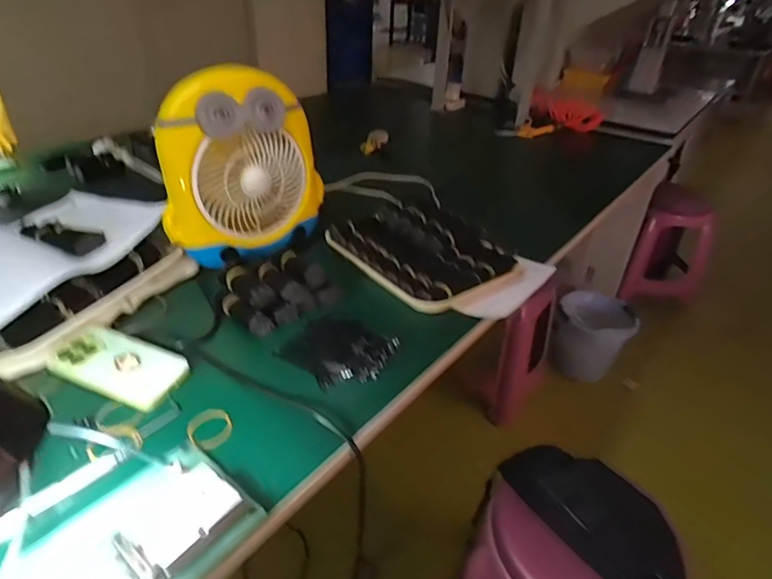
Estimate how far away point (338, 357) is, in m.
0.599
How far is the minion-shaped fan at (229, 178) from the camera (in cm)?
73.9
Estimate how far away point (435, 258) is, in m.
0.789
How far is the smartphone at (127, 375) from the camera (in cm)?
56.6
